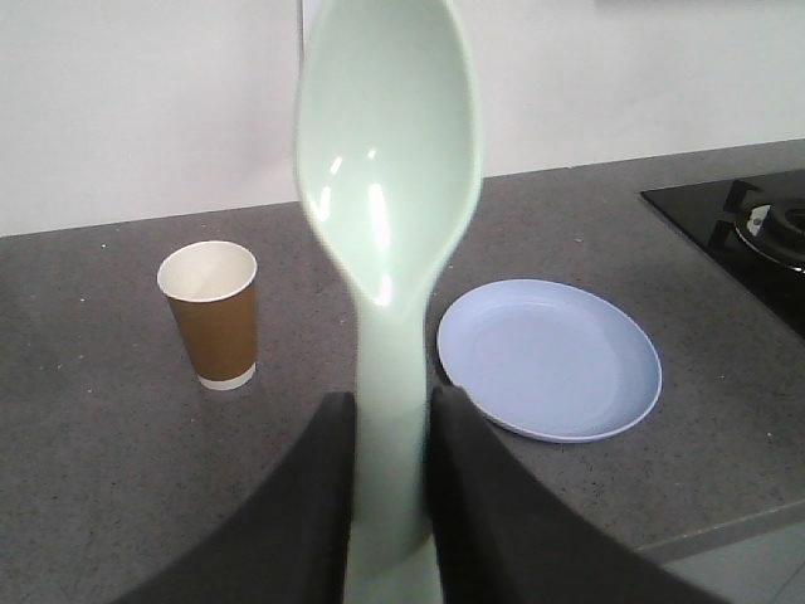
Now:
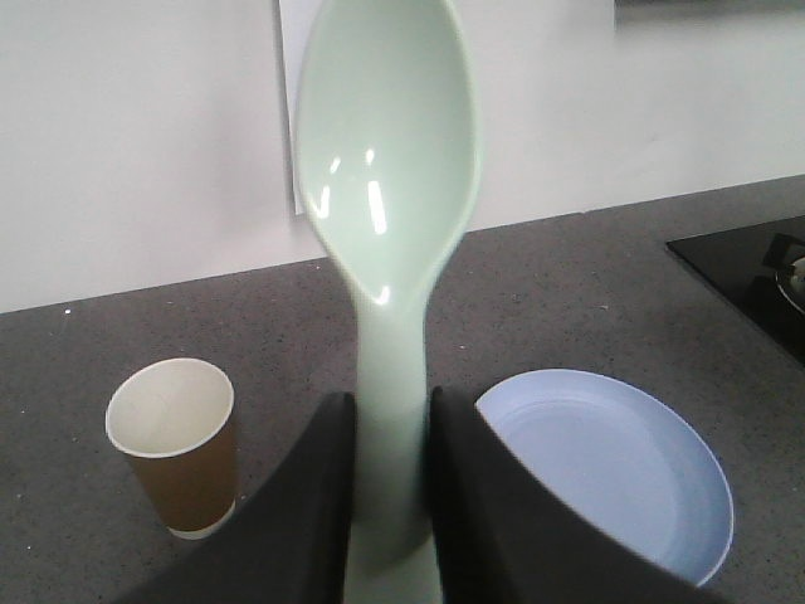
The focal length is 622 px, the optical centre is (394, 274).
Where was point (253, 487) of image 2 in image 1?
[270, 357]
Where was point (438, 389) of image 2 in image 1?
on the gripper
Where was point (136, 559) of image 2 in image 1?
[175, 401]
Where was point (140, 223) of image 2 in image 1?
[180, 155]
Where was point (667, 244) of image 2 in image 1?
[641, 194]
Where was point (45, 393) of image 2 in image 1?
[100, 287]
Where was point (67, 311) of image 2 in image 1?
[117, 229]
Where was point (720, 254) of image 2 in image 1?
[687, 202]
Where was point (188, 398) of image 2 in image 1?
[220, 274]
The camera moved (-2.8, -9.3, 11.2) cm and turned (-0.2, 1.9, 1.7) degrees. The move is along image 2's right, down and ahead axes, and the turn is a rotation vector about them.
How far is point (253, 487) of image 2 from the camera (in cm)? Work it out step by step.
Same point in image 1: (270, 357)
Lens distortion: small
With the camera's turn undone = (270, 357) rotated by (0.2, -1.9, -1.7) degrees = (251, 359)
Parallax in y = 359 − 487 = -128 px
Pixels from centre = 359 − 274 = 85 px
Depth = (focal length × move down − pixels from centre × move ahead) / parallax = (622 × (-9.3) − 85 × 11.2) / (-128) = (-5784.6 − 952) / (-128) = -6736.6 / (-128) = 52.6 cm
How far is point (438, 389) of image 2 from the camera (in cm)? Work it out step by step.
Same point in image 1: it moves with the camera, so can't triangulate
Estimated depth ≈ 11.6 cm
